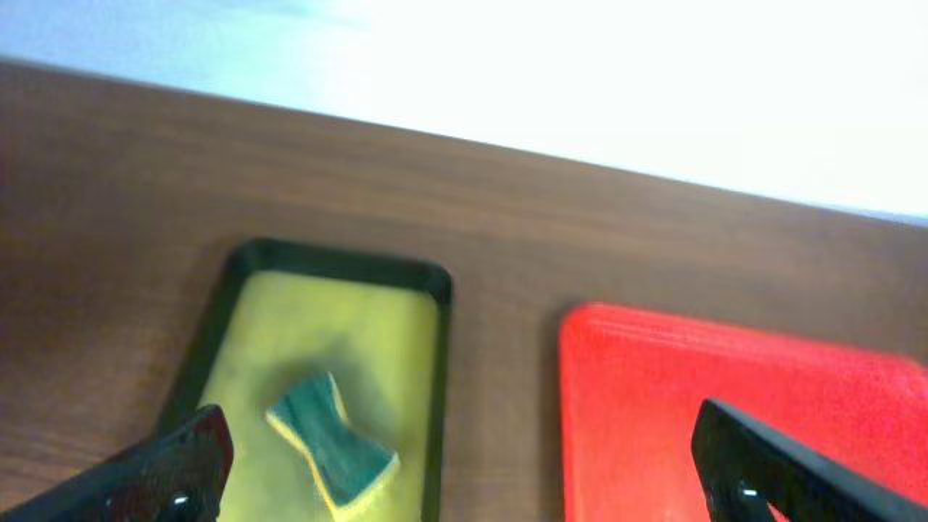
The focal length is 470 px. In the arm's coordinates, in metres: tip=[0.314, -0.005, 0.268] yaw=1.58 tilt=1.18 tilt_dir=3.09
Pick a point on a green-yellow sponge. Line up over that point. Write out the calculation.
Green-yellow sponge: at (331, 450)
Where the gripper would land: below the picture
Error right in the picture ≈ -0.054 m
Error up in the picture ≈ 0.078 m
Picture right, in the arm's axes = (cos(yaw), sin(yaw)) = (cos(1.58), sin(1.58)) = (-0.009, 1.000)
Picture up, in the arm's axes = (-sin(yaw), cos(yaw)) = (-1.000, -0.009)
Move = error right · picture right + error up · picture up = -0.054 · (-0.009, 1.000) + 0.078 · (-1.000, -0.009) = (-0.078, -0.055) m
New position = tip + move = (0.314, -0.005) + (-0.078, -0.055) = (0.236, -0.060) m
Distance to move = √((-0.078)² + (-0.055)²) = 0.095 m
Already lined up (within 0.02 m)? 0.095 ≥ 0.02, so no
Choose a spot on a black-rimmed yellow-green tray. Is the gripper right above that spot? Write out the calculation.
Black-rimmed yellow-green tray: at (350, 311)
Where the gripper would land: below the picture
Error right in the picture ≈ -0.063 m
Error up in the picture ≈ 0.208 m
Picture right, in the arm's axes = (cos(yaw), sin(yaw)) = (cos(1.58), sin(1.58)) = (-0.009, 1.000)
Picture up, in the arm's axes = (-sin(yaw), cos(yaw)) = (-1.000, -0.009)
Move = error right · picture right + error up · picture up = -0.063 · (-0.009, 1.000) + 0.208 · (-1.000, -0.009) = (-0.207, -0.065) m
New position = tip + move = (0.314, -0.005) + (-0.207, -0.065) = (0.107, -0.070) m
Distance to move = √((-0.207)² + (-0.065)²) = 0.217 m
Lined up (within 0.02 m)? 0.217 ≥ 0.02, so no
